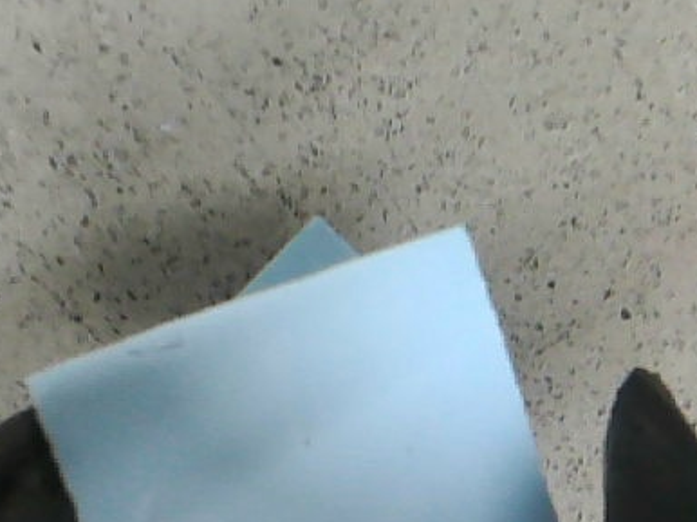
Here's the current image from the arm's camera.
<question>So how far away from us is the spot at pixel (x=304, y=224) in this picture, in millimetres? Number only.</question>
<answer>237</answer>
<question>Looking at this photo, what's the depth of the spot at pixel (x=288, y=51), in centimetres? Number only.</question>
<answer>24.2</answer>
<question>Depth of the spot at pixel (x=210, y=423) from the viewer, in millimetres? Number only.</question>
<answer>109</answer>
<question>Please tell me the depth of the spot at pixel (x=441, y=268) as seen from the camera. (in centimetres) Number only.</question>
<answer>11.9</answer>
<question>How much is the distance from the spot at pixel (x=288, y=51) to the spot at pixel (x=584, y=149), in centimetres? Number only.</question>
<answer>8.8</answer>
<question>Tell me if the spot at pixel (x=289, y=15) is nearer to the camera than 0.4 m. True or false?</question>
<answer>true</answer>
